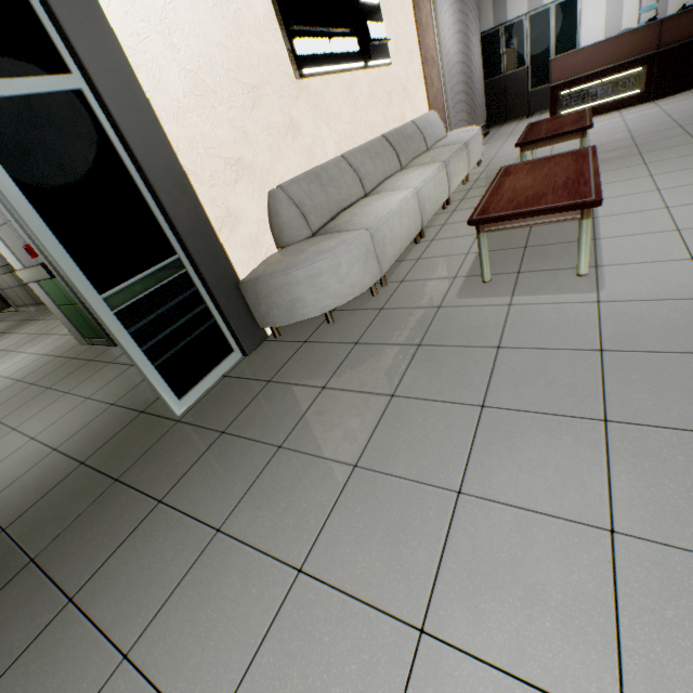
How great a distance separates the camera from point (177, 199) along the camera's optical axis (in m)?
2.42

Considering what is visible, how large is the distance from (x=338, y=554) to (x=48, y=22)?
3.06m

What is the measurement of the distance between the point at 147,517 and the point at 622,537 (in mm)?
2097

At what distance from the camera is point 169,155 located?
2.37 metres

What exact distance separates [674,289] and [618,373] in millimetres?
845

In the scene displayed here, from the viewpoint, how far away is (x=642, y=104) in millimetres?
6473

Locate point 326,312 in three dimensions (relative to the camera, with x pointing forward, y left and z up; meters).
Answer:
(2.96, 0.17, 0.29)

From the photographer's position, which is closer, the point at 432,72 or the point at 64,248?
the point at 64,248

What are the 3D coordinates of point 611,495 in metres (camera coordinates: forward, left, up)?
(1.24, -0.95, -0.53)

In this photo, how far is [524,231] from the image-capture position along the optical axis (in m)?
3.38

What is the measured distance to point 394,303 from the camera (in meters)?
2.97

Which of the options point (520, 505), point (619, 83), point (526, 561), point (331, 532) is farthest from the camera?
point (619, 83)

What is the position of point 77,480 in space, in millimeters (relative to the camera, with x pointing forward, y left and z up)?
(2297, 1784, -886)

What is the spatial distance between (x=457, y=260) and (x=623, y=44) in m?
6.52

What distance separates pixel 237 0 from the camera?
2.83m

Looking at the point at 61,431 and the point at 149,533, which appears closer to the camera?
the point at 149,533

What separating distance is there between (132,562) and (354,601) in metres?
1.12

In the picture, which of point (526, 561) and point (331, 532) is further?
point (331, 532)

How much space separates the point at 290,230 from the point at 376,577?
272 centimetres

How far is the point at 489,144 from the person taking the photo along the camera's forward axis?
8.01 m

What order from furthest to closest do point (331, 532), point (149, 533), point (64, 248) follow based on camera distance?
1. point (64, 248)
2. point (149, 533)
3. point (331, 532)

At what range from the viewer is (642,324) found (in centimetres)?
188

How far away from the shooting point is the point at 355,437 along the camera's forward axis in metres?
1.84
